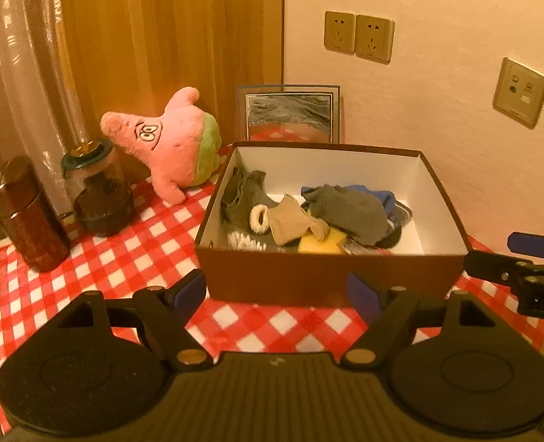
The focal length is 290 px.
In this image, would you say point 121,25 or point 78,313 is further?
point 121,25

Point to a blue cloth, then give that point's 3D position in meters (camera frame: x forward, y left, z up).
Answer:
[382,198], at (0.430, -0.173, 0.034)

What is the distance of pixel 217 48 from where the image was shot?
1.753 feet

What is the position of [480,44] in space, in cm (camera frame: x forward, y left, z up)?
(29.4, -32.5, 26.8)

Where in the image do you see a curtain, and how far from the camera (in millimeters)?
(150,36), 431 millimeters

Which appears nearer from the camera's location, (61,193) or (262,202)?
(262,202)

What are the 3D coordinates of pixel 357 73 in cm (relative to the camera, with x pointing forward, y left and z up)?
(52.2, -17.6, 30.3)

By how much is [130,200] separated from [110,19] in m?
0.348

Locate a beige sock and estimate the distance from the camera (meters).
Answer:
[293,221], 0.420 meters

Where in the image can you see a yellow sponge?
(320, 245)

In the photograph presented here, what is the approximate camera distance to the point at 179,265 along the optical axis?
1.426 ft

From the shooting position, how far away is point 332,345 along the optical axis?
13.36 inches

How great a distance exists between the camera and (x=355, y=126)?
1.952 feet

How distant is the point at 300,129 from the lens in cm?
58.4

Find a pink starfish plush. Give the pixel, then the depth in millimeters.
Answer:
(170,148), 484 millimeters

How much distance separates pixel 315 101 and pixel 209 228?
366 mm

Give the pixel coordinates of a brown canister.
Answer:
[27, 214]

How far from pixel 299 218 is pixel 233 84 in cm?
39.2

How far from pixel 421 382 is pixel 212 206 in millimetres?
347

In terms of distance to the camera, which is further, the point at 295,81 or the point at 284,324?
the point at 295,81

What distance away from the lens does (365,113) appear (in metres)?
0.557

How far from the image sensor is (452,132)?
1.369ft

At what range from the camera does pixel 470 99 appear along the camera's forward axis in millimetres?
359
